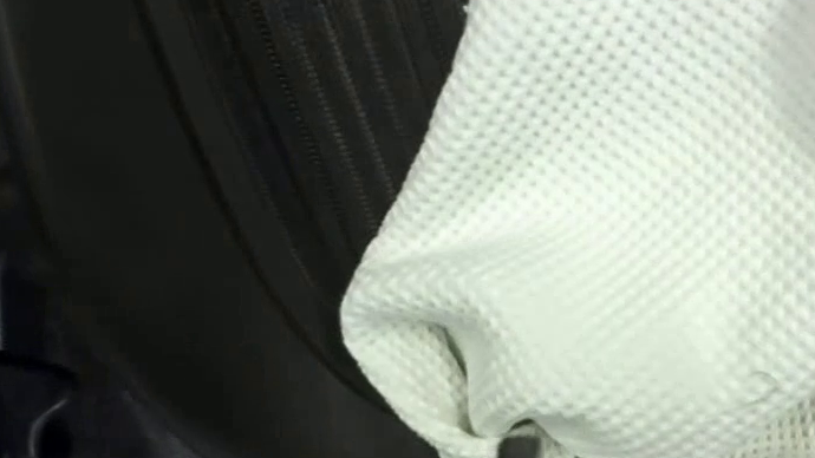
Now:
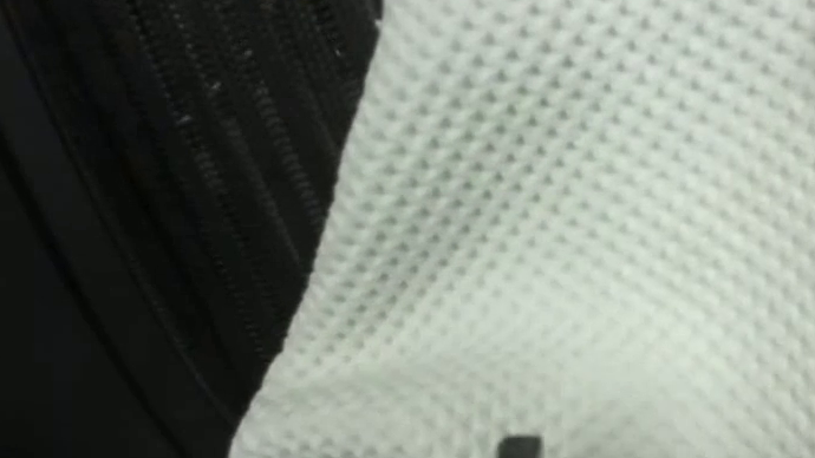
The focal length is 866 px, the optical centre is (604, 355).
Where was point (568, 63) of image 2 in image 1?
[600, 47]
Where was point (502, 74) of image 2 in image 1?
[556, 53]
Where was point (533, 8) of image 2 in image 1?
[580, 10]
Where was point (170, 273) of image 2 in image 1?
[286, 178]
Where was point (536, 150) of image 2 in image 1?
[573, 105]
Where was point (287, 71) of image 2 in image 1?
[392, 36]
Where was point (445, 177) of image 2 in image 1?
[511, 120]
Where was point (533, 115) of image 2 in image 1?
[573, 81]
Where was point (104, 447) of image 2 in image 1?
[233, 306]
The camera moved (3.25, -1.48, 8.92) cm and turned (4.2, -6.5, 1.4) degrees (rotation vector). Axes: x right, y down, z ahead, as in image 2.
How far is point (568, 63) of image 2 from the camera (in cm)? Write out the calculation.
In image 1: (600, 47)
Lens distortion: small
Without the rotation = (600, 47) rotated by (-4.2, 6.5, -1.4) degrees = (691, 114)
Shift in x = 691 - 568 = 123 px
Pixels from centre = 691 - 604 = 87 px
Depth = (focal length × move right - pixels from centre × move ahead) / shift = (866 × 3.25 - 87 × 8.92) / 123 = (2814.5 - 776.04) / 123 = 2038.46 / 123 = 16.6 cm
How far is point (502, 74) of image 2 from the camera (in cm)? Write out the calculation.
In image 1: (556, 53)
Lens distortion: small
Without the rotation = (556, 53) rotated by (-4.2, 6.5, -1.4) degrees = (648, 123)
Shift in x = 648 - 502 = 146 px
Pixels from centre = 648 - 604 = 44 px
Depth = (focal length × move right - pixels from centre × move ahead) / shift = (866 × 3.25 - 44 × 8.92) / 146 = (2814.5 - 392.48) / 146 = 2422.02 / 146 = 16.6 cm
